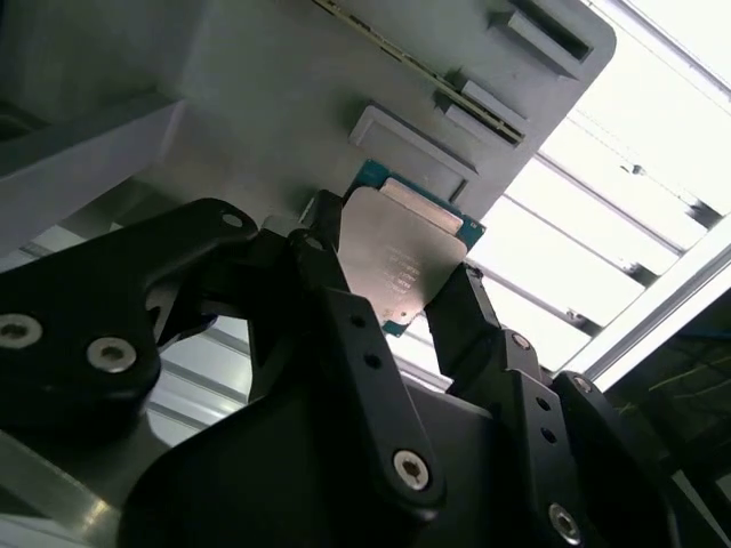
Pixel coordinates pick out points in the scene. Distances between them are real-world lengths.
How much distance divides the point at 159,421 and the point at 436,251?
25.1cm

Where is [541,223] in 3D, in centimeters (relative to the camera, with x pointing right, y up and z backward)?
(8.8, 2.4, -22.3)

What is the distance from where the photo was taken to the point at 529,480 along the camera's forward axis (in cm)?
7.1

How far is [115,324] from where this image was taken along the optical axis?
0.07 m

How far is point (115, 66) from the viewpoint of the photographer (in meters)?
0.19

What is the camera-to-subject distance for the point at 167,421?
0.30 meters

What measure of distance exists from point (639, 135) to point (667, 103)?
0.02 metres

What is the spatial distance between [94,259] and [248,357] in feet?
0.67

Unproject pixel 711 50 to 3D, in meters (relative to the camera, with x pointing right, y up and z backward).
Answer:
(0.143, 0.091, -0.184)

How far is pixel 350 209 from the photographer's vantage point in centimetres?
13.7

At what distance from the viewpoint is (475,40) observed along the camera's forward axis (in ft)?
0.58

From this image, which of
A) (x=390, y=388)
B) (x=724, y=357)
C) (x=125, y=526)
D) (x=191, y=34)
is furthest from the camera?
(x=724, y=357)

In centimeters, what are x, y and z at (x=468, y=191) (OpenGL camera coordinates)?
(4.5, 3.5, -19.6)

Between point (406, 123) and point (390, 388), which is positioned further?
point (406, 123)

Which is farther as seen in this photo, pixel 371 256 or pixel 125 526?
pixel 371 256

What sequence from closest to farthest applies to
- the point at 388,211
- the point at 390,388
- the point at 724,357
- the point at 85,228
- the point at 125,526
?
the point at 125,526
the point at 390,388
the point at 388,211
the point at 85,228
the point at 724,357

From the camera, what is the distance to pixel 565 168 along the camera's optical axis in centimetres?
20.9

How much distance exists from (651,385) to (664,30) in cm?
139.4

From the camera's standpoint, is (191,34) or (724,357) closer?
(191,34)

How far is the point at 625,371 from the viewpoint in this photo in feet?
0.87

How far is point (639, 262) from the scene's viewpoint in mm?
233

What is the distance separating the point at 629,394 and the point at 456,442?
1.49m

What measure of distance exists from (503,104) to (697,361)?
1.43 metres
